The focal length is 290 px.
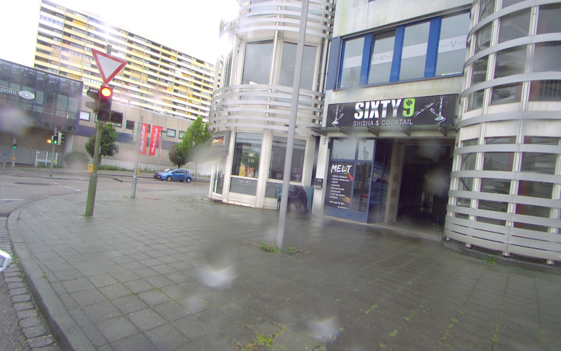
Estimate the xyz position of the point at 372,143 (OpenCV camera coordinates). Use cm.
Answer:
(335, -141, 1071)

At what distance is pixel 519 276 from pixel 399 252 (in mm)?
2115

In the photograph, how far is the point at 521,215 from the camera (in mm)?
7032

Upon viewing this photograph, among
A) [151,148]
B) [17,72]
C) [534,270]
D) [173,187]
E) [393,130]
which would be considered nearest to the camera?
[534,270]

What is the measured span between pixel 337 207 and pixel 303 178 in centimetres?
210

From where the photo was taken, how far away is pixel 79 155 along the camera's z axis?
137 feet

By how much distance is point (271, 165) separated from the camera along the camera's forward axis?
12.5 meters

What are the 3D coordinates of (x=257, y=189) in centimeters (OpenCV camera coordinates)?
(-105, 25, 1252)

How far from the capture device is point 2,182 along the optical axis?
13287 mm

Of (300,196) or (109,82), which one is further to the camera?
(300,196)

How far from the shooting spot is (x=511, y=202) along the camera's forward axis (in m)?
6.19

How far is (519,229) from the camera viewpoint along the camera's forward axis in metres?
7.03

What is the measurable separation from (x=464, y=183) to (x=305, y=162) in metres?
6.08

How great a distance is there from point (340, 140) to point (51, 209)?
9714 millimetres

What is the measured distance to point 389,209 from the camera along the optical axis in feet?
38.9

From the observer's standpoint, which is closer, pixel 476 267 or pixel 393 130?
pixel 476 267

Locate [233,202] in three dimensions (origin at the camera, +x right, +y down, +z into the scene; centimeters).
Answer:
(-222, 83, 1314)

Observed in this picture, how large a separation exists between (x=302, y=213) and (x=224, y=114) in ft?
20.4

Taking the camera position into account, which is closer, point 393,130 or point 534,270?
point 534,270

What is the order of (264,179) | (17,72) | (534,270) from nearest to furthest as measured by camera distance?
(534,270) → (264,179) → (17,72)

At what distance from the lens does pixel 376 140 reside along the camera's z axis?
1056 centimetres

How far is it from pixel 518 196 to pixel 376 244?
309 centimetres

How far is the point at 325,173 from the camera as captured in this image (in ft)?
38.4
